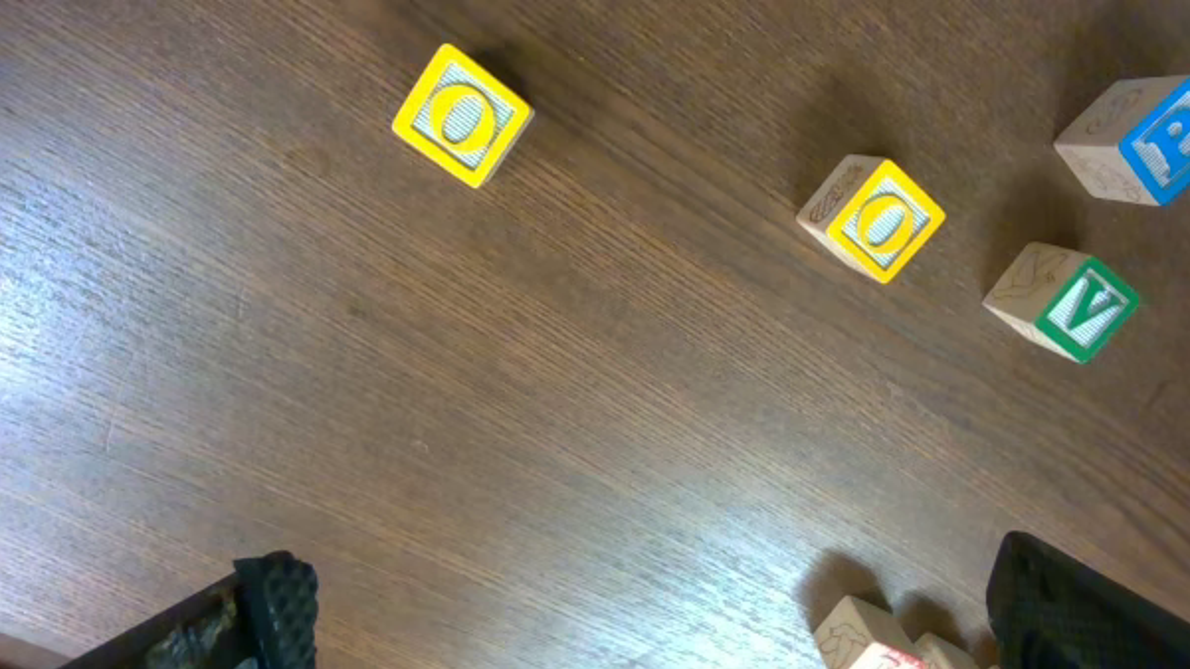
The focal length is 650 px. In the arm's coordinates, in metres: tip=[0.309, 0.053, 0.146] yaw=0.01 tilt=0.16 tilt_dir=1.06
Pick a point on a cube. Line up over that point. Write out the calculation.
Cube: at (1149, 137)
Where the gripper would land: (597, 317)
Gap right in the picture ≈ 0.181 m
Gap up in the picture ≈ 0.067 m
Picture right, in the arm's axes = (cos(yaw), sin(yaw)) = (cos(0.01), sin(0.01)) = (1.000, 0.010)
Picture up, in the arm's axes = (-sin(yaw), cos(yaw)) = (-0.010, 1.000)
Move = gap right * picture right + gap up * picture up = 0.181 * (1.000, 0.010) + 0.067 * (-0.010, 1.000) = (0.180, 0.069) m
Target = tip + move = (0.309, 0.053) + (0.180, 0.069) = (0.489, 0.122) m
Distance to move = sqrt(0.180^2 + 0.069^2) = 0.193 m
Already lined up (within 0.02 m)? 0.193 >= 0.02, so no
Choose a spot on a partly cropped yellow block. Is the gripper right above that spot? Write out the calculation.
Partly cropped yellow block: at (462, 119)
Where the gripper would land: (597, 317)
Gap right in the picture ≈ -0.040 m
Gap up in the picture ≈ 0.069 m
Picture right, in the arm's axes = (cos(yaw), sin(yaw)) = (cos(0.01), sin(0.01)) = (1.000, 0.010)
Picture up, in the arm's axes = (-sin(yaw), cos(yaw)) = (-0.010, 1.000)
Move = gap right * picture right + gap up * picture up = -0.040 * (1.000, 0.010) + 0.069 * (-0.010, 1.000) = (-0.041, 0.069) m
Target = tip + move = (0.309, 0.053) + (-0.041, 0.069) = (0.268, 0.122) m
Distance to move = sqrt((-0.041)^2 + 0.069^2) = 0.080 m
Lined up (within 0.02 m)? 0.080 >= 0.02, so no
